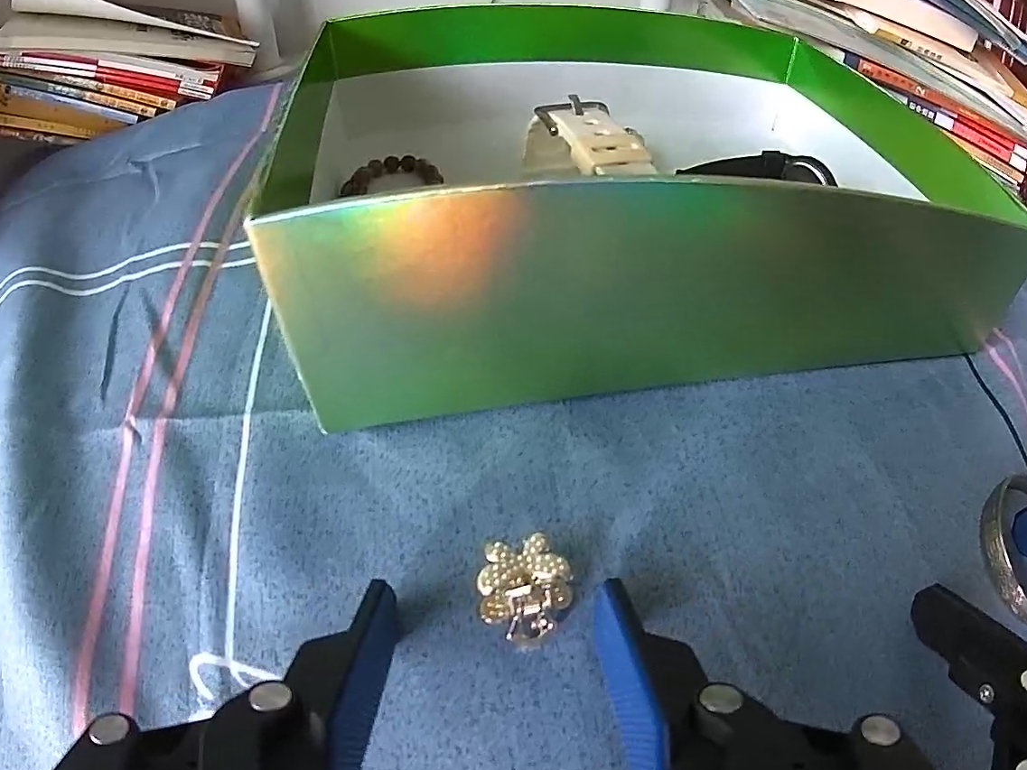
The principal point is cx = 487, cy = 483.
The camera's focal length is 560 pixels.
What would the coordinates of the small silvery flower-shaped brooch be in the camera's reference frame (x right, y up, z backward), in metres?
[0.008, -0.030, -0.124]
